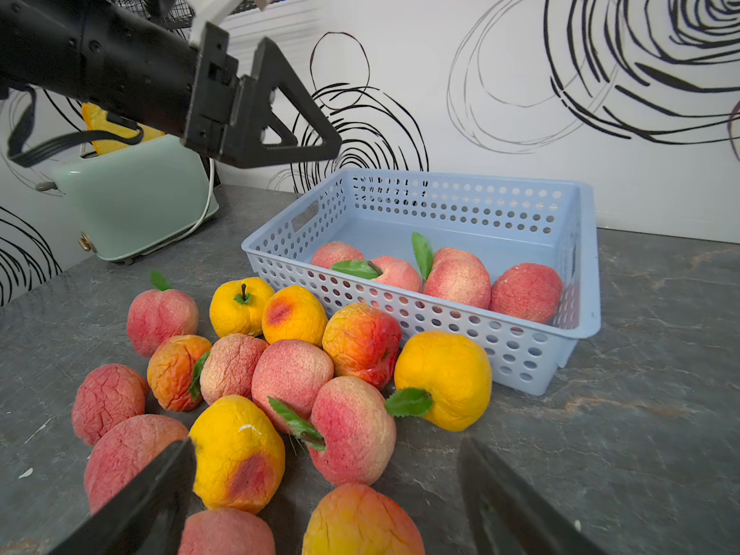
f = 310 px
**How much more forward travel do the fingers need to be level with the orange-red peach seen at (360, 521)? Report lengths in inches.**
1.1

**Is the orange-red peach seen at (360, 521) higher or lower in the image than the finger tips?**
lower

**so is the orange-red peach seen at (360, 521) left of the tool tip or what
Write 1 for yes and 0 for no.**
0

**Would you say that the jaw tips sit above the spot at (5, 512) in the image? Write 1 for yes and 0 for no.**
1

